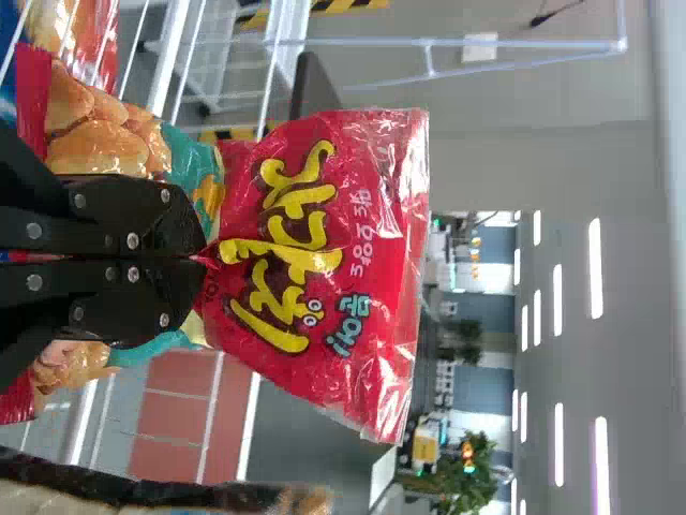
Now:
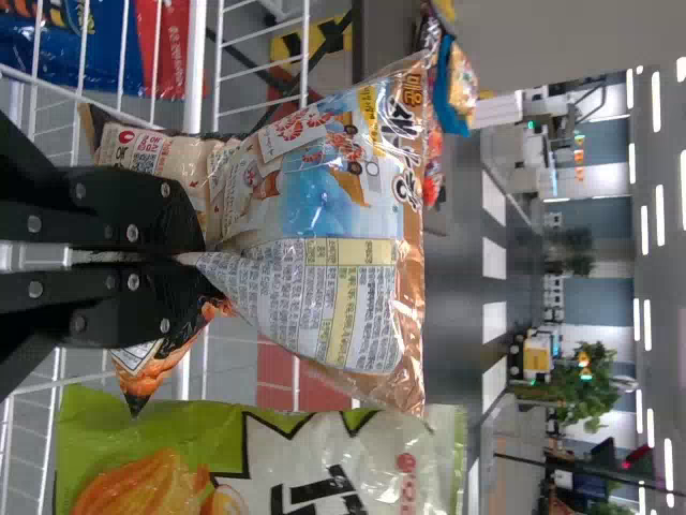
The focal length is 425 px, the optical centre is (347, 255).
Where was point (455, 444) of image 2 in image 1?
out of view
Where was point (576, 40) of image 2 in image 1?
[478, 181]
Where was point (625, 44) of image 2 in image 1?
[516, 192]
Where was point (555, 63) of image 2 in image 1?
[460, 195]
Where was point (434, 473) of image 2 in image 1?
out of view
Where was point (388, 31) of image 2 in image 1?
hidden
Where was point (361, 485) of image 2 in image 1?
out of view
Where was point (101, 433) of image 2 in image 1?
out of view
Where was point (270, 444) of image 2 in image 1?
out of view
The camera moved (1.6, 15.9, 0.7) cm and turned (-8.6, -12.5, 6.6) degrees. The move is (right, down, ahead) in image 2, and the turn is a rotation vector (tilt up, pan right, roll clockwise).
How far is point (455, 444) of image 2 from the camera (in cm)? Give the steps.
Match in image 1: out of view, so can't triangulate
Depth by eye ≈ 21.0 cm
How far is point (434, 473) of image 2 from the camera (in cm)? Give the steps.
Match in image 1: out of view, so can't triangulate
Depth by eye ≈ 20.7 cm
